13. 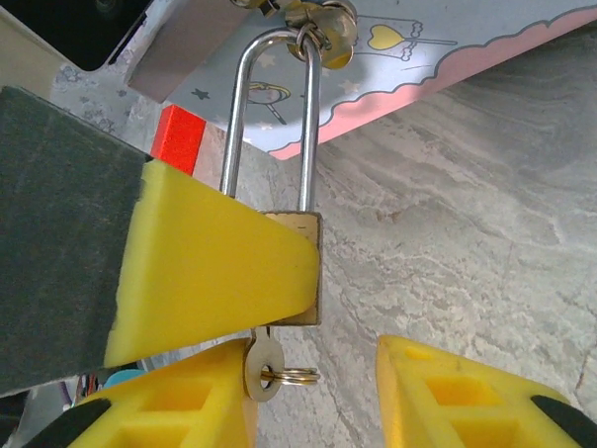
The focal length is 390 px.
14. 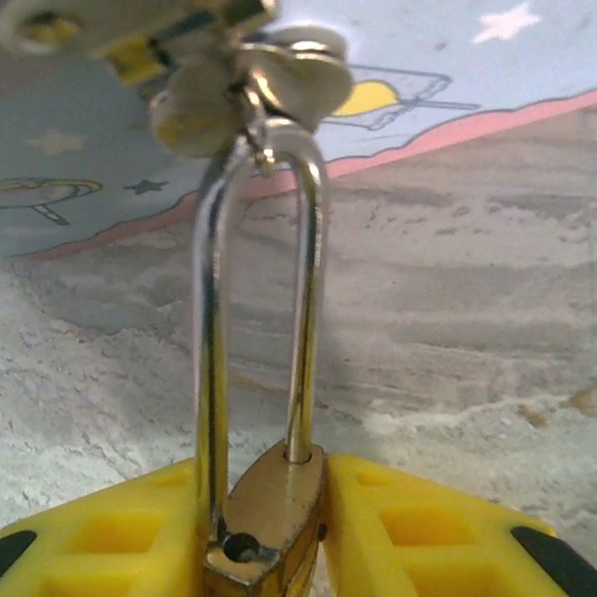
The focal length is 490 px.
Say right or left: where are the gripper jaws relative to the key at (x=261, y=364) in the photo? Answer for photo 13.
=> right
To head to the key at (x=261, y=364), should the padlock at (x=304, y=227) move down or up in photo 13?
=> down
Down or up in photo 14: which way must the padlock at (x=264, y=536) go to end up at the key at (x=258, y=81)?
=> up
